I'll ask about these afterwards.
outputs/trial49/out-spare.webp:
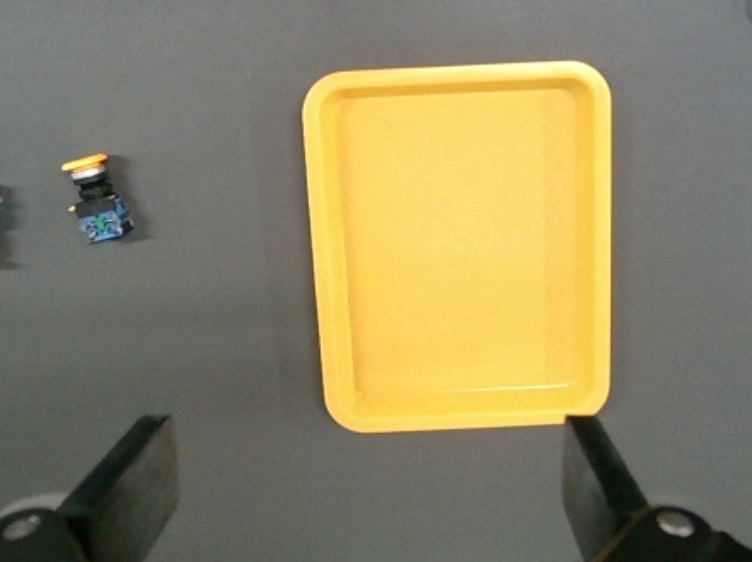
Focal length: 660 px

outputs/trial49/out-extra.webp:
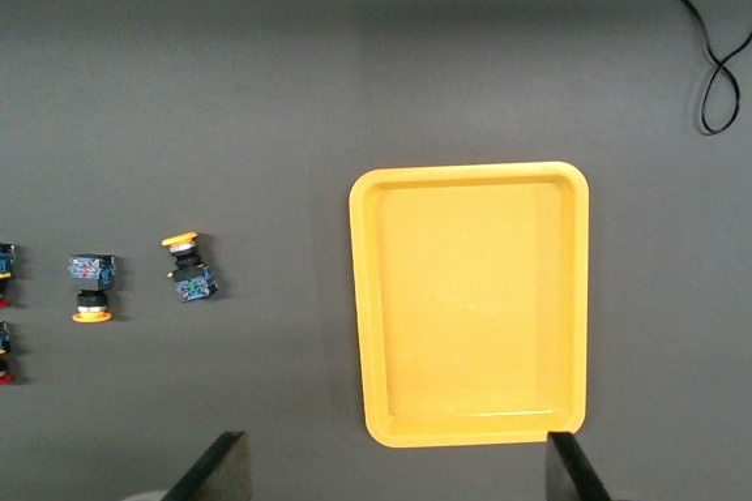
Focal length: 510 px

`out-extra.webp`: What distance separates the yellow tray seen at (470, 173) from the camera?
around 56 centimeters
